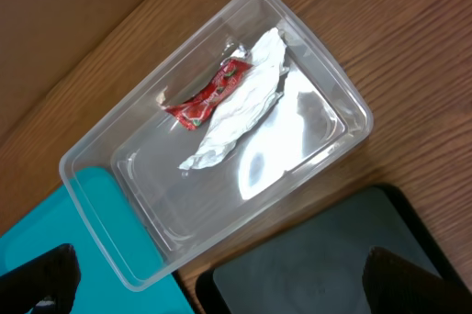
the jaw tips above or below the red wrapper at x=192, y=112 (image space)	below
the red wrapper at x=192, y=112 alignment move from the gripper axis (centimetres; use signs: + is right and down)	(-4, 4)
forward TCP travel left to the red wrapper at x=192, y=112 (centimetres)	31
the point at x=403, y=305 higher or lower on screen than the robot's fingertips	lower
